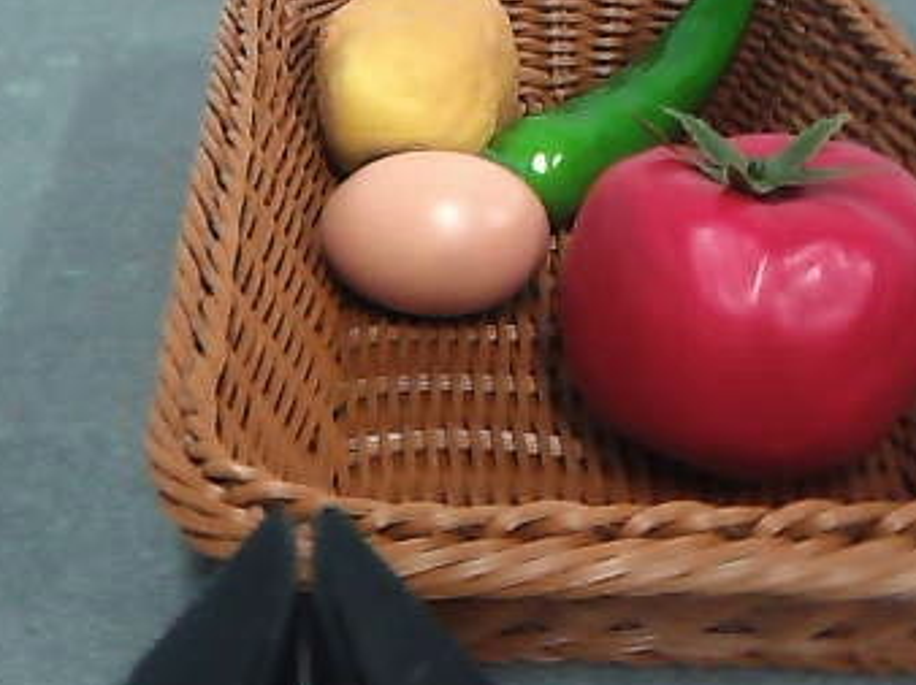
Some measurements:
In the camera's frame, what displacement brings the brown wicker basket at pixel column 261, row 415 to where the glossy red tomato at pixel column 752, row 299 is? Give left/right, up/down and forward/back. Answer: Right: 95 mm, then up: 25 mm, then back: 19 mm.
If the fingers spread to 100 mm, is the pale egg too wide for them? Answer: No.
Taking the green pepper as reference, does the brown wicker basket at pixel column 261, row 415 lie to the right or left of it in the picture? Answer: Left.
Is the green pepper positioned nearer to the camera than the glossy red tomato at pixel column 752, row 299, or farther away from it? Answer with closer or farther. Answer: Farther.
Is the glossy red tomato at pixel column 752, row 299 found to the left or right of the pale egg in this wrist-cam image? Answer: Right.
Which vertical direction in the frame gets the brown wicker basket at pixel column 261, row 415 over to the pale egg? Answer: Up.
